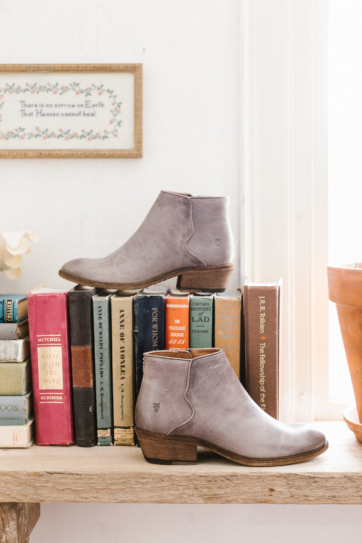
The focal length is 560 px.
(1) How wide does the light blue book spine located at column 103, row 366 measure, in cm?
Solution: 2.3 centimetres
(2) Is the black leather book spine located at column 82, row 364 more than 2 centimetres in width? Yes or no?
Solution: yes
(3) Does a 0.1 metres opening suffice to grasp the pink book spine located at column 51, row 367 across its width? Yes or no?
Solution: yes
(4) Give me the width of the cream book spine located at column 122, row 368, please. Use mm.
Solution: 31 millimetres
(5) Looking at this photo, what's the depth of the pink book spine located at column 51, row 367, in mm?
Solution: 790 millimetres
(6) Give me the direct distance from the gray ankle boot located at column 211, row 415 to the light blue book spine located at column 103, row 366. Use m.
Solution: 0.177 metres
